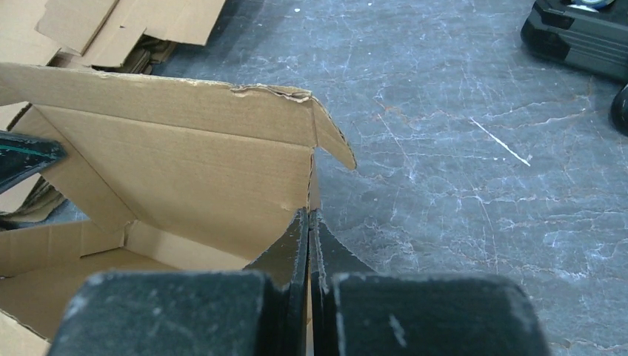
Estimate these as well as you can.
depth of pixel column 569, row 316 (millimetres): 219
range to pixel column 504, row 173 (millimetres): 277
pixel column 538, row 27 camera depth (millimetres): 300
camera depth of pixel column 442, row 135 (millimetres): 305
